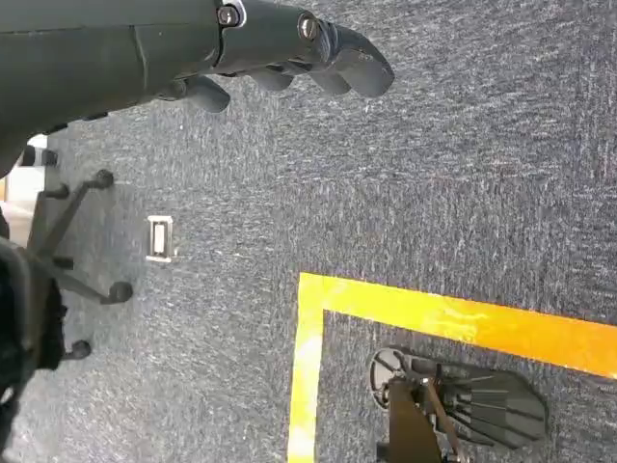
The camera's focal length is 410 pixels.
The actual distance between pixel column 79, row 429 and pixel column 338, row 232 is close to 119.7 cm.
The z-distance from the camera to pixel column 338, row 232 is 71.4 cm.
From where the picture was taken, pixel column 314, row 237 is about 74.5 cm away.
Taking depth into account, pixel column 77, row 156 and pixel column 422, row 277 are 117.2 cm apart.
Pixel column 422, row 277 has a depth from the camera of 62.3 cm.
